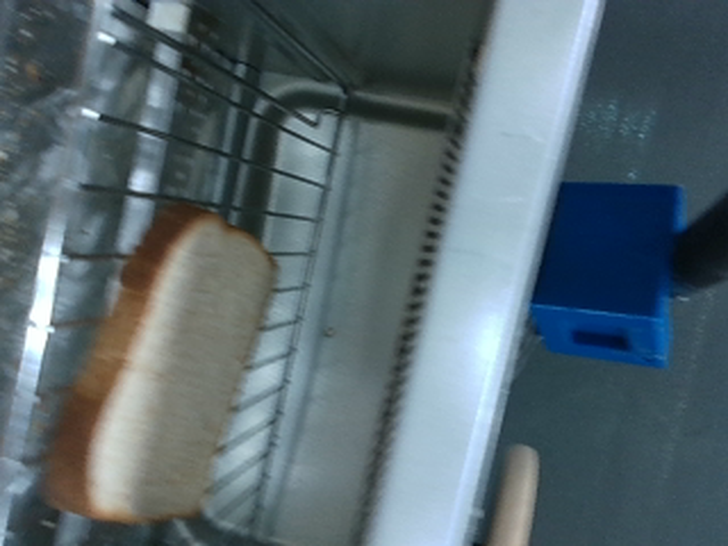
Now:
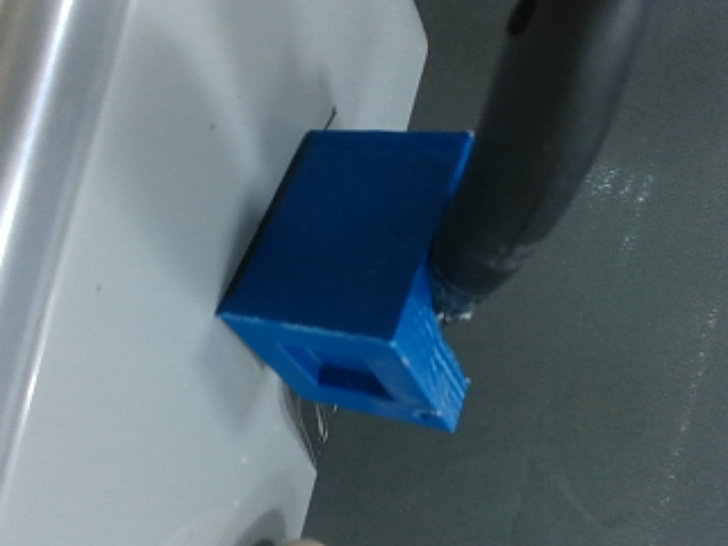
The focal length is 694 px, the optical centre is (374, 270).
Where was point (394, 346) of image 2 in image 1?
[655, 320]
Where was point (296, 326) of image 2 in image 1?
[589, 310]
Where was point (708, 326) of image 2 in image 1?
out of view
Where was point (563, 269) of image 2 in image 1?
hidden
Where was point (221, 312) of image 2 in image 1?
[534, 304]
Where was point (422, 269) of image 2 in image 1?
[665, 275]
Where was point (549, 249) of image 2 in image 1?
hidden
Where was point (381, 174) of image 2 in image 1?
[622, 214]
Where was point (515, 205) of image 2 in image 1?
out of view
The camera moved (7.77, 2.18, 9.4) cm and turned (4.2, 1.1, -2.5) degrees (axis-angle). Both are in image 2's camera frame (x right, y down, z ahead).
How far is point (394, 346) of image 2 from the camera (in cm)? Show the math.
Match in image 1: (655, 320)
Lens distortion: small
With the camera's turn undone = (655, 320) rotated by (-4.2, -1.1, 2.5) degrees = (638, 383)
Parallax in x = 638 - 394 = 244 px
Pixels from centre = 638 - 374 = 264 px
Depth = (focal length * move right - pixels from centre * move ahead) / parallax = (694 * 7.77 - 264 * 9.4) / 244 = (5392.38 - 2481.6) / 244 = 2910.78 / 244 = 11.9 cm
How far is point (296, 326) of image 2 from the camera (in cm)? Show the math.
Match in image 1: (589, 310)
Lens distortion: small
With the camera's turn undone = (589, 310) rotated by (-4.2, -1.1, 2.5) degrees = (573, 370)
Parallax in x = 573 - 296 = 277 px
Pixels from centre = 573 - 374 = 199 px
Depth = (focal length * move right - pixels from centre * move ahead) / parallax = (694 * 7.77 - 199 * 9.4) / 277 = (5392.38 - 1870.6) / 277 = 3521.78 / 277 = 12.7 cm
